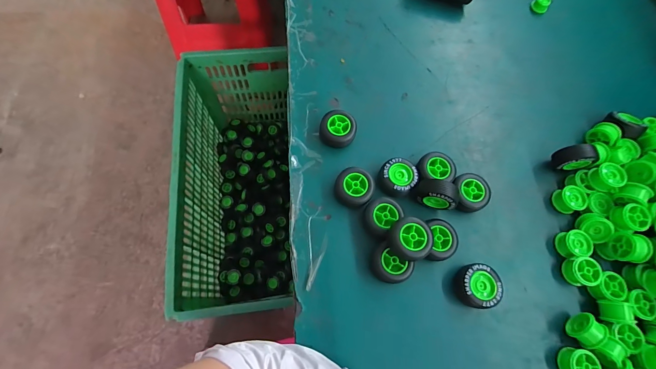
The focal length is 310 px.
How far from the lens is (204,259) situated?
808mm

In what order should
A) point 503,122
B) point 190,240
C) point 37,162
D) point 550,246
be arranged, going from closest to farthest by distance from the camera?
point 550,246, point 503,122, point 190,240, point 37,162

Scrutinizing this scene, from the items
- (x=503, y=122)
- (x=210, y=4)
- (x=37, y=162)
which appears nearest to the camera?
(x=503, y=122)

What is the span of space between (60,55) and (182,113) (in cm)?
87.9

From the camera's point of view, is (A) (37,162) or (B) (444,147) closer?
(B) (444,147)

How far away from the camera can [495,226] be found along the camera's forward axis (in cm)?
39.1

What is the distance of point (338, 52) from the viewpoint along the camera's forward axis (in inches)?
18.63

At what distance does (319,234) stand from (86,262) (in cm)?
95.9

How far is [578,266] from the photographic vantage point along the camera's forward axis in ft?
1.19

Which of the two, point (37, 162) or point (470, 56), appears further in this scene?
point (37, 162)

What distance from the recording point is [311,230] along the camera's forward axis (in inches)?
15.12

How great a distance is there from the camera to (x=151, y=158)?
1081 millimetres

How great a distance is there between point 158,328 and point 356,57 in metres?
0.96

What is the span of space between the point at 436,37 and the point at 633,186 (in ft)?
1.10

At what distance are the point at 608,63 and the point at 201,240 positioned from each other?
92.0 centimetres

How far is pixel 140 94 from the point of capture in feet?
3.82

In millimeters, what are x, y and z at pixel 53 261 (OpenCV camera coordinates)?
(-848, 237, 953)

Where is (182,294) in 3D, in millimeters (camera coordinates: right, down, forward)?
(-301, 227, 637)

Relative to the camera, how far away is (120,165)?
3.520 feet

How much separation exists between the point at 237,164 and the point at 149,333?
57.7 cm

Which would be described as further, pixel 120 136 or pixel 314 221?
pixel 120 136

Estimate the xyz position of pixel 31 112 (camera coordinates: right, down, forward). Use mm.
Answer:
(-1070, -261, 1112)

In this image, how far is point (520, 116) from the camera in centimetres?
45.1
